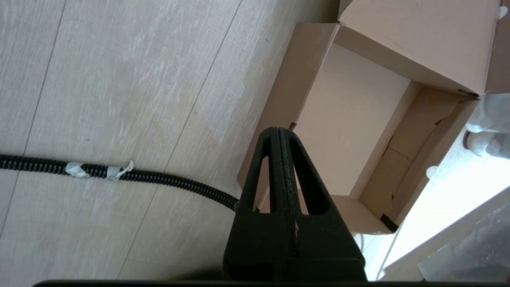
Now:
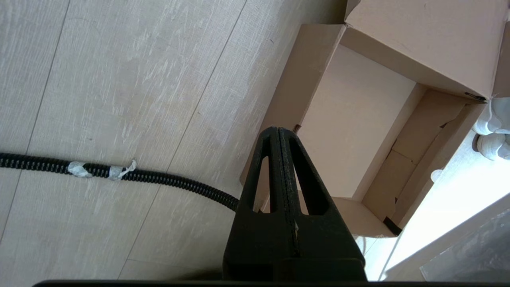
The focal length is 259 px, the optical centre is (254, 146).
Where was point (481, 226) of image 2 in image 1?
[478, 222]
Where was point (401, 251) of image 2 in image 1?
[398, 247]
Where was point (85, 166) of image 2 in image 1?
[83, 166]
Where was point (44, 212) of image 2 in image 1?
[42, 213]
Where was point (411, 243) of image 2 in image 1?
[408, 240]
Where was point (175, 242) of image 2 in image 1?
[173, 242]
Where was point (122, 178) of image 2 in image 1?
[120, 178]
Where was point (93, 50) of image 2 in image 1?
[89, 50]
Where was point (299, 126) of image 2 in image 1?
[294, 124]
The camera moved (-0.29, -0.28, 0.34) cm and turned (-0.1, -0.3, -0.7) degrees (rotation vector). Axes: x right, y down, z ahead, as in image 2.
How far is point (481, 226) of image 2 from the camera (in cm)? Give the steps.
Match in image 1: (478, 222)
Lens distortion: small
Corrected for the turn = (478, 222) rotated by (0.1, 0.3, 0.7) degrees = (479, 225)
Parallax in x = 479 − 481 = -2 px, too small to triangulate
Estimated depth ≈ 83.9 cm
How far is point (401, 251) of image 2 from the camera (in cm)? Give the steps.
Match in image 1: (398, 247)
Lens distortion: small
Corrected for the turn = (398, 247) rotated by (0.1, 0.3, 0.7) degrees = (398, 249)
Parallax in x = 398 − 401 = -3 px, too small to triangulate
Estimated depth ≈ 75.4 cm
